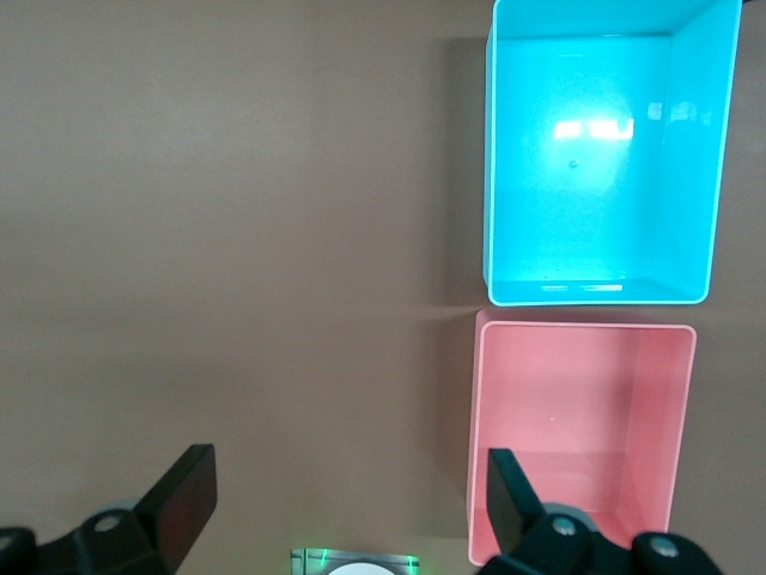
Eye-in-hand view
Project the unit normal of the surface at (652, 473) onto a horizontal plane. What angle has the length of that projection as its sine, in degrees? 80°
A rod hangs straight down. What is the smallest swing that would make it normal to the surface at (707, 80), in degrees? 89°
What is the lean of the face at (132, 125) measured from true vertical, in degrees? 90°
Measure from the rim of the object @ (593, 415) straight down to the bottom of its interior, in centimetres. 8 cm
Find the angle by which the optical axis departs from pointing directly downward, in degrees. 11°
